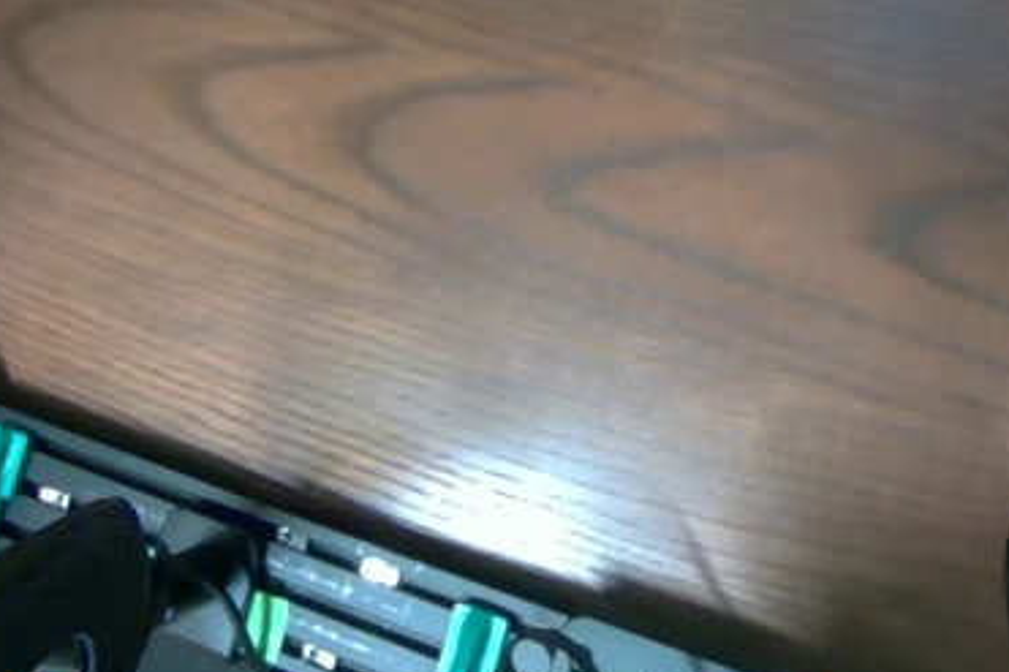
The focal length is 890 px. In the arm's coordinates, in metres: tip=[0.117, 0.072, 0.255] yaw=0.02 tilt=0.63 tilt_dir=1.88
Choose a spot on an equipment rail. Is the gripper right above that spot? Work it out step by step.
Equipment rail: pixel (327, 613)
Where the gripper would land: (703, 438)
Gap right in the picture ≈ -0.153 m
Gap up in the picture ≈ -0.072 m
Picture right, in the arm's axes = (cos(yaw), sin(yaw)) = (cos(0.02), sin(0.02)) = (1.000, 0.020)
Picture up, in the arm's axes = (-sin(yaw), cos(yaw)) = (-0.020, 1.000)
Move = gap right · picture right + gap up · picture up = -0.153 · (1.000, 0.020) + (-0.072) · (-0.020, 1.000) = (-0.152, -0.075) m
New position = tip + move = (0.117, 0.072) + (-0.152, -0.075) = (-0.035, -0.003) m
Distance to move = √((-0.152)² + (-0.075)²) = 0.169 m
Lined up (within 0.02 m)? 0.169 ≥ 0.02, so no
